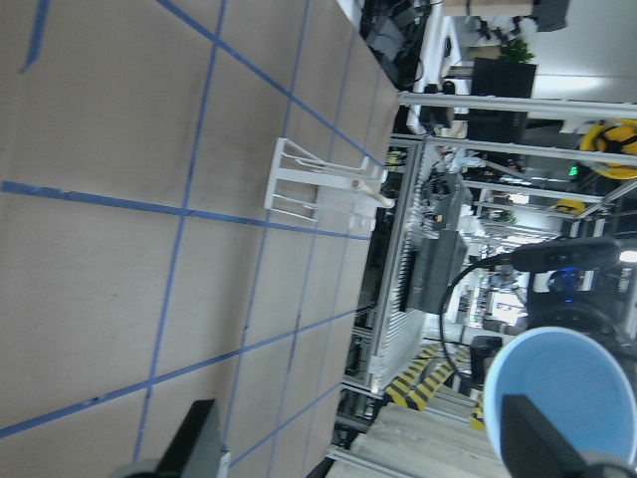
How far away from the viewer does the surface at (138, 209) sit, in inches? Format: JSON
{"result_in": 24.1}
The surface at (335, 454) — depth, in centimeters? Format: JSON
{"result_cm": 149.8}
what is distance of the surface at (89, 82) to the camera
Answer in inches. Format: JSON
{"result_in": 20.1}
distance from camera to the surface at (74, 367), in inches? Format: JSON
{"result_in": 22.6}
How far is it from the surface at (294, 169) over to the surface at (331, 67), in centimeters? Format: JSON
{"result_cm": 28.9}
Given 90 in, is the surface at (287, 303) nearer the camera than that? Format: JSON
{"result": true}
